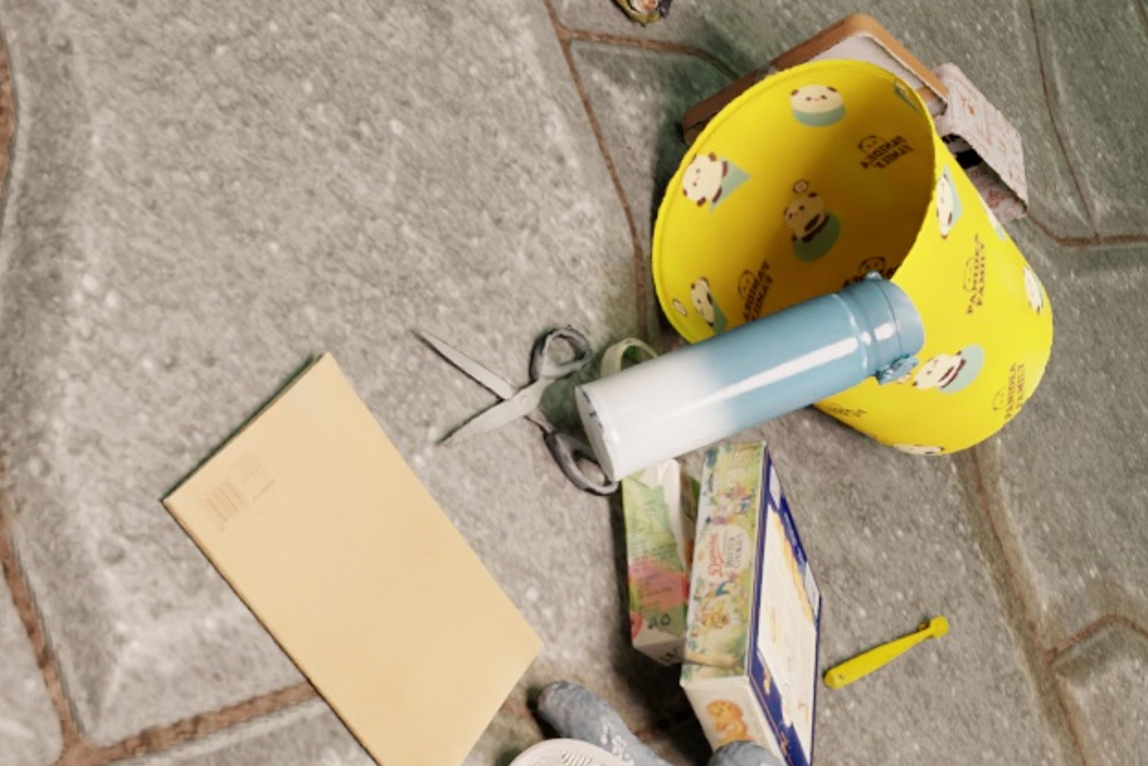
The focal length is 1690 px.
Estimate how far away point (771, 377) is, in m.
1.024
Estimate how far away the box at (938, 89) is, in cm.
136.0
